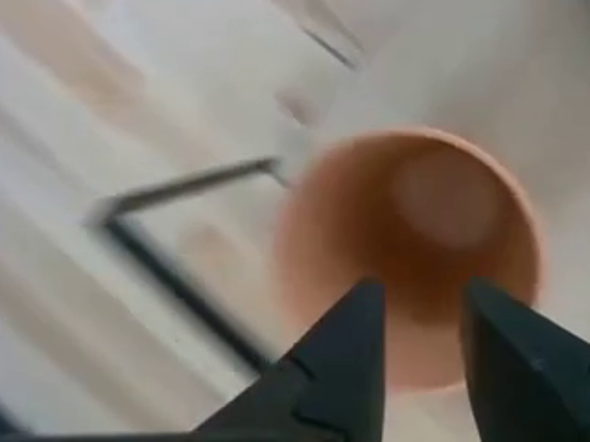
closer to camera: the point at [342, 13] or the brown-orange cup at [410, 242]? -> Looks like the brown-orange cup at [410, 242].
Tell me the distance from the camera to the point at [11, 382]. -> About 48.2 cm from the camera.
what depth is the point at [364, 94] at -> Approximately 30.4 cm.
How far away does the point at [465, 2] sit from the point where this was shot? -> The camera is 27.7 cm from the point at [465, 2].
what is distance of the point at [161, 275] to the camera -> Around 42.0 cm.
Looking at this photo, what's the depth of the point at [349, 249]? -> I'd say 24.1 cm.
